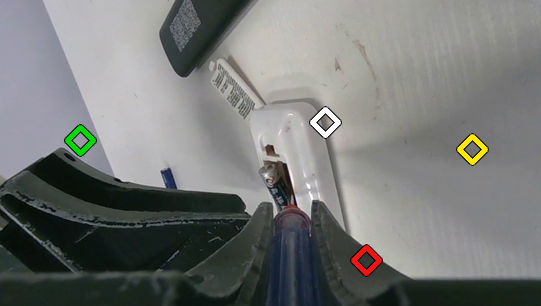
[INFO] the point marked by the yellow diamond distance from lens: 4.9 in
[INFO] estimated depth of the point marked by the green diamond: 26.2 in
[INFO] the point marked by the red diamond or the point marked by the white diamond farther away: the point marked by the white diamond
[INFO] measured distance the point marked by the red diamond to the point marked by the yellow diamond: 2.8 in
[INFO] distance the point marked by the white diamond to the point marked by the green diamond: 23.7 in
